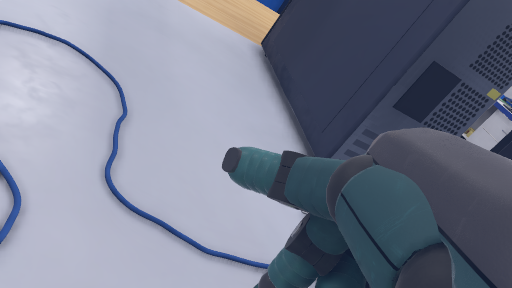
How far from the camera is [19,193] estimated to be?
32.7cm

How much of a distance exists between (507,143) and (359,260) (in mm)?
580

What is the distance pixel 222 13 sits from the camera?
122.2 centimetres

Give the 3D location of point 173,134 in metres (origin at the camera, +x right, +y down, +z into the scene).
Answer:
(-0.094, -0.011, 0.517)

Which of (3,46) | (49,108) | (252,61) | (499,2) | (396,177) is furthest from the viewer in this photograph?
(252,61)

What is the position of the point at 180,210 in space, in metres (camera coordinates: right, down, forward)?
(-0.071, 0.062, 0.423)

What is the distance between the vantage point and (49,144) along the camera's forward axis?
0.389 metres

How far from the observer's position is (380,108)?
2.030 feet

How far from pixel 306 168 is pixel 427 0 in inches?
21.12

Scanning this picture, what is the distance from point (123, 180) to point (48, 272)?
12.3 cm

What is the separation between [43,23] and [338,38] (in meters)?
0.435

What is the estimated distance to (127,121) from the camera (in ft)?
1.584

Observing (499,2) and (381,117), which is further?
(381,117)

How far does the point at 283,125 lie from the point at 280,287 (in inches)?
22.87

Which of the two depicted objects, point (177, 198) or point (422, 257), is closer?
point (422, 257)

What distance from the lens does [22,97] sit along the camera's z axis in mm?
414

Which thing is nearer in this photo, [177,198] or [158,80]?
[177,198]

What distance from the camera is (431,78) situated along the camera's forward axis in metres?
0.603

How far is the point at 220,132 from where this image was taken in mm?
586

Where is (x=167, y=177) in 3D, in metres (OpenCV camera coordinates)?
(-0.088, 0.033, 0.450)

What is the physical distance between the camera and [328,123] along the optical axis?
67.9cm

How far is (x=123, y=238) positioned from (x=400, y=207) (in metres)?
0.304

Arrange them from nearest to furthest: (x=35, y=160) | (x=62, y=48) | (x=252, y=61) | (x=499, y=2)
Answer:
(x=35, y=160), (x=62, y=48), (x=499, y=2), (x=252, y=61)
